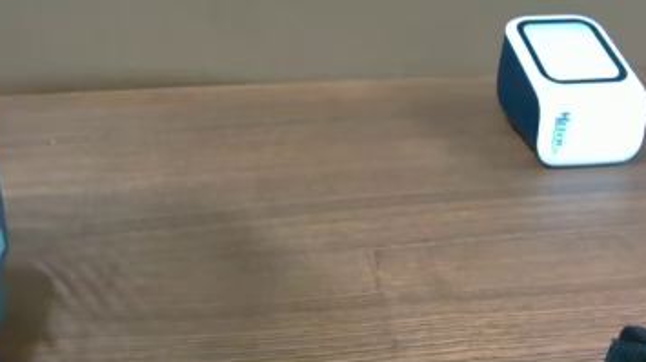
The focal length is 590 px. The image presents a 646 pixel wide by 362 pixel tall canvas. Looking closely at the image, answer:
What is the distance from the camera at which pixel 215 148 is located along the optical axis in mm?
504

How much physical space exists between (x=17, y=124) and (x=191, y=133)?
6.74 inches

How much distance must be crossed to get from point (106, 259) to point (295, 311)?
13.3 cm

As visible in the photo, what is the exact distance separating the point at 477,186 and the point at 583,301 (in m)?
0.127

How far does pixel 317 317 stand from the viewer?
0.340 meters

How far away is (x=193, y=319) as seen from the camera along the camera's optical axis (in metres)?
0.338

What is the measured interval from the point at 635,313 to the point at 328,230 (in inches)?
7.55

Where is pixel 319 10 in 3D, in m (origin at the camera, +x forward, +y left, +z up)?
(0.593, 0.004, 0.174)

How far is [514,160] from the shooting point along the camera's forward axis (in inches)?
19.16

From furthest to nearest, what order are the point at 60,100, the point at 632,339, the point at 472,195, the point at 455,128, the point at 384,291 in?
the point at 60,100
the point at 455,128
the point at 472,195
the point at 384,291
the point at 632,339

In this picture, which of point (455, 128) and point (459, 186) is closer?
point (459, 186)

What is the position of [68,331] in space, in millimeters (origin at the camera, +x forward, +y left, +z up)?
(329, 142, -84)

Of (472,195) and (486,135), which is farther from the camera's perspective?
(486,135)

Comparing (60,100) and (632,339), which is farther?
(60,100)

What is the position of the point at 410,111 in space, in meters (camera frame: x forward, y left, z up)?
(0.566, -0.083, 0.067)

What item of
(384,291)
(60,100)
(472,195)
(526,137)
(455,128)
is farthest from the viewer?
(60,100)

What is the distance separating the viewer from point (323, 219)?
420 millimetres

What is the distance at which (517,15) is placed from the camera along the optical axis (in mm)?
614

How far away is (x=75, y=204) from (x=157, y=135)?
11.2cm

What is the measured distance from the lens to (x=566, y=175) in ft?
1.534

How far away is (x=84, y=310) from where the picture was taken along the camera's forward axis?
0.343 m

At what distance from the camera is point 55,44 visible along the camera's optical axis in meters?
0.588

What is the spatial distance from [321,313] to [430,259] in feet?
0.279
